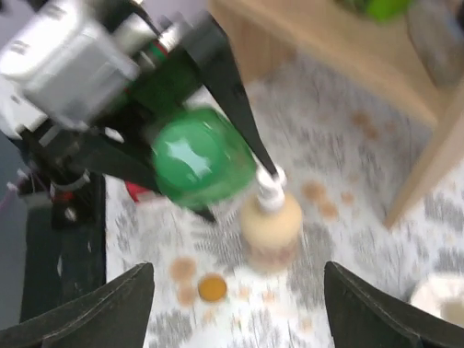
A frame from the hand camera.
To get to the tape roll, must the green bottle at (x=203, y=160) move right or left in the picture? right
vertically in the picture, does the green bottle go down or up to reach the tape roll? down
With respect to the camera, is the green bottle moved farther or closer when it's brought to the tape roll? farther
